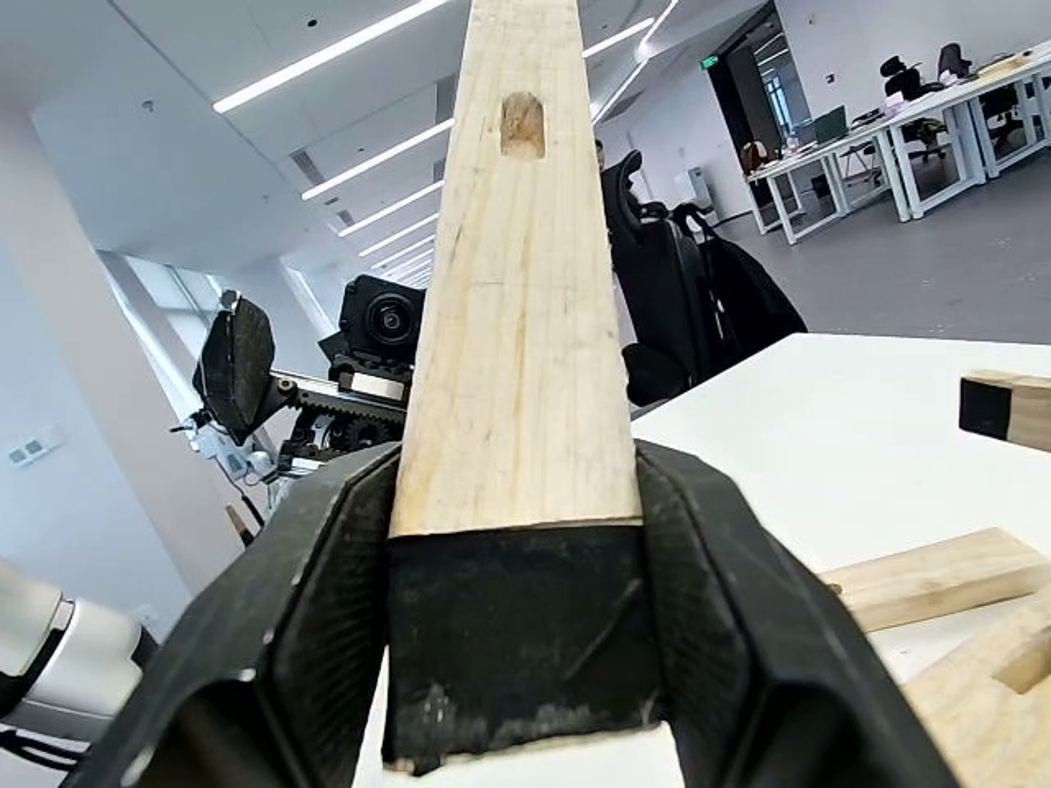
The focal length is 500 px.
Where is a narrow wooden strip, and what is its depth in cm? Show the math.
Pixel: (982, 567)
Edge pixels: (930, 545), (947, 613)
Span in the image = sqrt((947 - 930)^2 + (613 - 545)^2) = 70 px
Physical span ≈ 4.1 cm
Depth = focal length * physical span / span in the image = 500 * 4.1 / 70 = 29.3 cm
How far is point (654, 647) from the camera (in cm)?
7.2
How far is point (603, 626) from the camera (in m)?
0.072
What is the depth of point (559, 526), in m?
0.076
